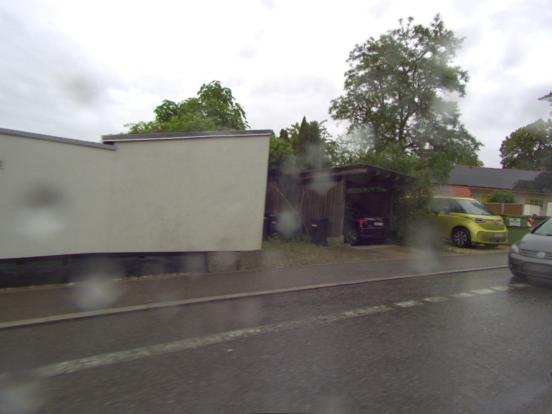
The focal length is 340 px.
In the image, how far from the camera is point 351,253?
374 inches

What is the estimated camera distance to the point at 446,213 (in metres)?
13.2

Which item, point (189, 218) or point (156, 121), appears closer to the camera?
point (189, 218)

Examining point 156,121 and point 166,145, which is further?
point 156,121

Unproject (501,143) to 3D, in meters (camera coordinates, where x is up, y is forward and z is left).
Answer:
(9.89, 55.12, -36.63)

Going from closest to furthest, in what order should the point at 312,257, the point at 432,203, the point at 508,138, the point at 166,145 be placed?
the point at 166,145
the point at 312,257
the point at 432,203
the point at 508,138

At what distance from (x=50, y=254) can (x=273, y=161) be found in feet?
27.7

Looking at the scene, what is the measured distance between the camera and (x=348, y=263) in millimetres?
8142

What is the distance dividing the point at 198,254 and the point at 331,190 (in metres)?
5.84

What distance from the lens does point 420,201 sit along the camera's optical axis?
12153 millimetres

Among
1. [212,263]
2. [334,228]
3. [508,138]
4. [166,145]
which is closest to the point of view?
[166,145]

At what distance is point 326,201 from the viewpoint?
11505 millimetres

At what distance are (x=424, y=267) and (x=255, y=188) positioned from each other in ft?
14.7

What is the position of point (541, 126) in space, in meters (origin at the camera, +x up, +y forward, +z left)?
(11.56, 50.60, -39.59)

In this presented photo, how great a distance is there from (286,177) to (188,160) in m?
6.83

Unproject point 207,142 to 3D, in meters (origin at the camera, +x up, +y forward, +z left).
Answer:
(1.24, 6.80, 1.38)

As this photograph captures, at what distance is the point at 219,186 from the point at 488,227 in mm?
10552

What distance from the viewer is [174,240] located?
6562 millimetres

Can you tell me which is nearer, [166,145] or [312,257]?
[166,145]

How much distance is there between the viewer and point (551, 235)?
7.47 metres

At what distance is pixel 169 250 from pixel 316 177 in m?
7.51

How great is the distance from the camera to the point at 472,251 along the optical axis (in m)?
11.1

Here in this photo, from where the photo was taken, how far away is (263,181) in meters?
7.53
